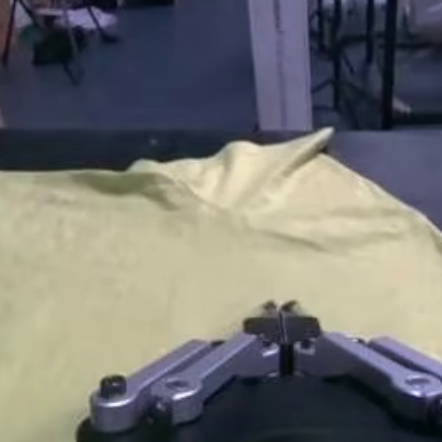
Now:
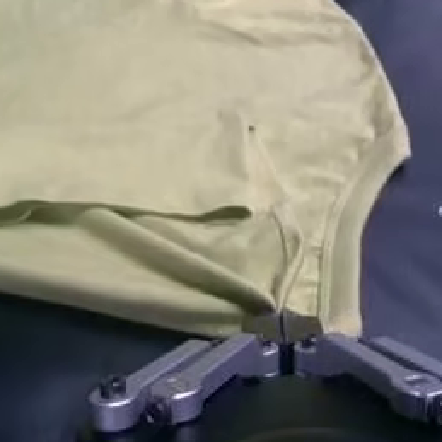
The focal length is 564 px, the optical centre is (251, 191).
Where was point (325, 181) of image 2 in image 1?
out of view
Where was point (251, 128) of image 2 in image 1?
out of view
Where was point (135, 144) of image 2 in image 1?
out of view
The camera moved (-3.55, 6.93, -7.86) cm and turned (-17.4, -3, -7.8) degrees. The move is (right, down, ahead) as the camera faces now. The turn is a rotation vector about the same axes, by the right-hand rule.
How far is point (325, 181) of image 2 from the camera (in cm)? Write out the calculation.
Match in image 1: out of view, so can't triangulate
Estimated depth ≈ 31.3 cm
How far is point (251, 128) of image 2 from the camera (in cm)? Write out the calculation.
Match in image 1: out of view, so can't triangulate
Estimated depth ≈ 33.9 cm
